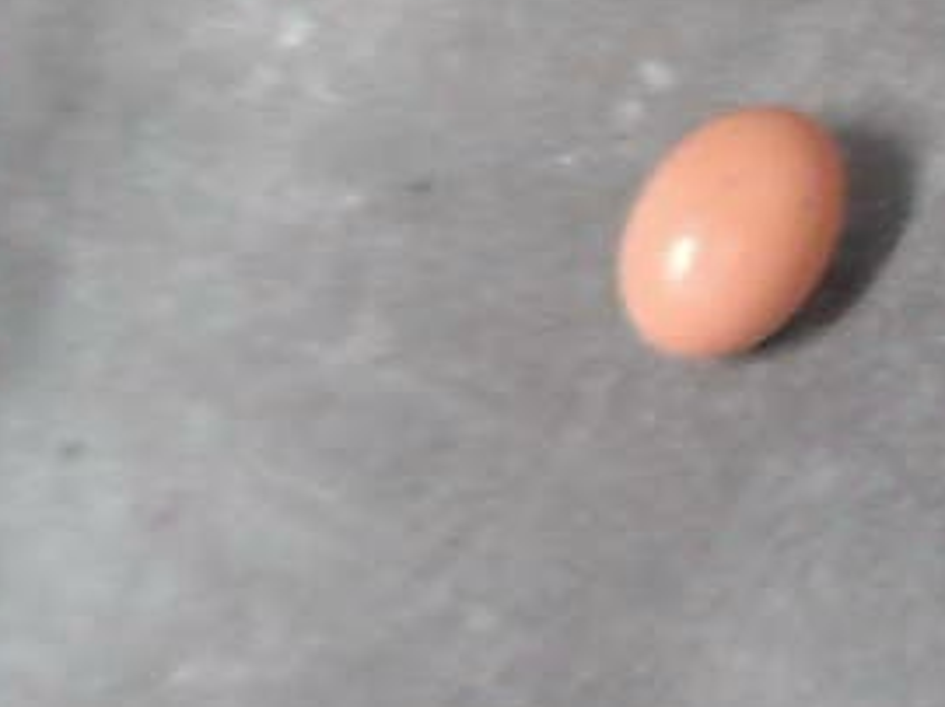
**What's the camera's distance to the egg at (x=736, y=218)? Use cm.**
32.6 centimeters.

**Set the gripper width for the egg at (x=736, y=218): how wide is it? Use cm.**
4.5 centimeters.

